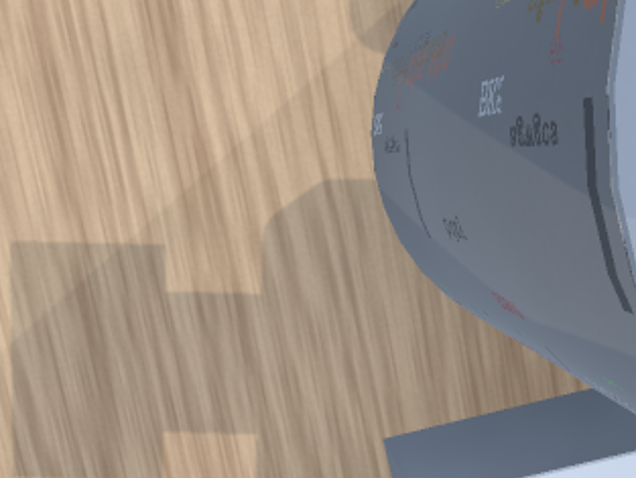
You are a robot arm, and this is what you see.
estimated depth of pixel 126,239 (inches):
7
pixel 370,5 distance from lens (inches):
7
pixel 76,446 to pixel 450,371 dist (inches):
3
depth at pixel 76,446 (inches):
7
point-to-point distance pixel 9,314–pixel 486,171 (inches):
4
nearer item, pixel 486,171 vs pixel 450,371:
pixel 486,171
